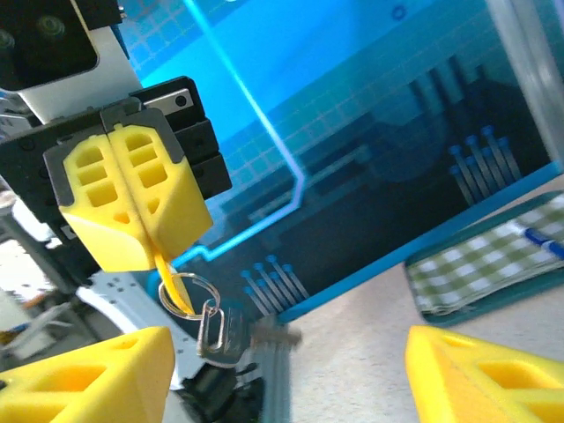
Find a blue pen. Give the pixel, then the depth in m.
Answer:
(542, 240), 0.511 m

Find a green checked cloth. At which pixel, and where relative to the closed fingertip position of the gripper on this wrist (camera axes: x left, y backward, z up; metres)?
(493, 264), offset (-0.335, -0.454, -0.045)

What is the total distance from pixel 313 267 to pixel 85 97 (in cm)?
69.2

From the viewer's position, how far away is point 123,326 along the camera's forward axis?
47.3 centimetres

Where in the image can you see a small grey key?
(227, 333)

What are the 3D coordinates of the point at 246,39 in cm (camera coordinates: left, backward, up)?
(7.2, -66.9, 34.3)

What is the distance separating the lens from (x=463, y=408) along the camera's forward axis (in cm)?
6.5

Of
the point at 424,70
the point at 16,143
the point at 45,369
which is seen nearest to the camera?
the point at 45,369

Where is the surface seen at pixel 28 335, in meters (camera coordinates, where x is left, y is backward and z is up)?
(2.464, -3.303, -1.164)

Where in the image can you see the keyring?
(174, 282)

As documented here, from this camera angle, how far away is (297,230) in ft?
2.569

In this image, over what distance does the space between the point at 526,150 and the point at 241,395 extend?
0.748 metres

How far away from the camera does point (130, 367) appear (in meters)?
0.071

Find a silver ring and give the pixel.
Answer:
[188,293]

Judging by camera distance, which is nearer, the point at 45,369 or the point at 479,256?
the point at 45,369

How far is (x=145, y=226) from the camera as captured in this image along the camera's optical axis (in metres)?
0.121

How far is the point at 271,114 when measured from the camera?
70.9cm

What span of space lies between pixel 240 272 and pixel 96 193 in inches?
27.56

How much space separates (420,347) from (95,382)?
7.2 cm

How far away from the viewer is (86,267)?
45.6cm

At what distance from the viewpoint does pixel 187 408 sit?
478 millimetres

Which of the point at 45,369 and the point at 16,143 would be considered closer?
the point at 45,369
